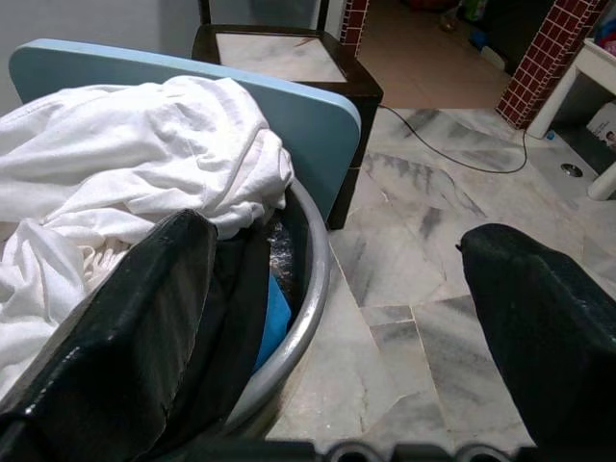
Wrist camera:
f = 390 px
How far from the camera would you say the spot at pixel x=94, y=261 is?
The spot at pixel x=94, y=261 has a depth from the camera of 23.6 cm.
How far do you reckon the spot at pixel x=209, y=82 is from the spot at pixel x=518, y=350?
Taking depth into account, the spot at pixel x=209, y=82 and the spot at pixel x=518, y=350 are 36.9 cm apart.
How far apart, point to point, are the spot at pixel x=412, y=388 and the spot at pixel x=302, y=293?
Going straight from the spot at pixel x=412, y=388 to the spot at pixel x=302, y=293 covers 67.2 cm.
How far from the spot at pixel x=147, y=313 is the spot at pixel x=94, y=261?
A straight line from the spot at pixel x=94, y=261 to the spot at pixel x=147, y=313 would be 20.5 cm long.
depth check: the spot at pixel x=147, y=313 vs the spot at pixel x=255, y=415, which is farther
Given the spot at pixel x=147, y=313 and the spot at pixel x=255, y=415, the farther one from the lens is the spot at pixel x=255, y=415.
